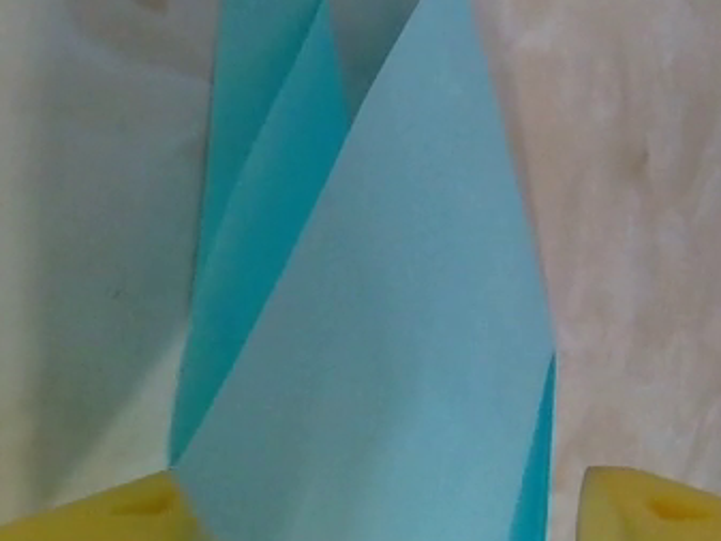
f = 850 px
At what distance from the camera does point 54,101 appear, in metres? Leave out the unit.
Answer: 0.091
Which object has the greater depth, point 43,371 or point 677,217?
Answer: point 677,217
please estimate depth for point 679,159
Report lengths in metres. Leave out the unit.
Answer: 0.234
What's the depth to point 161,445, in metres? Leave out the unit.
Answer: 0.109
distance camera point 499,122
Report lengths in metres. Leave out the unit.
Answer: 0.146
